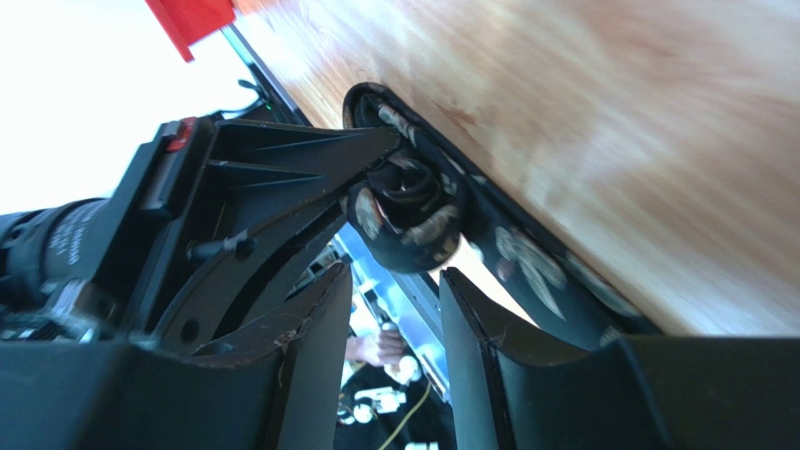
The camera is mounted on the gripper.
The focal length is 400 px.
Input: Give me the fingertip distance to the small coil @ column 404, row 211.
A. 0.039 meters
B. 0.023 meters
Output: B.
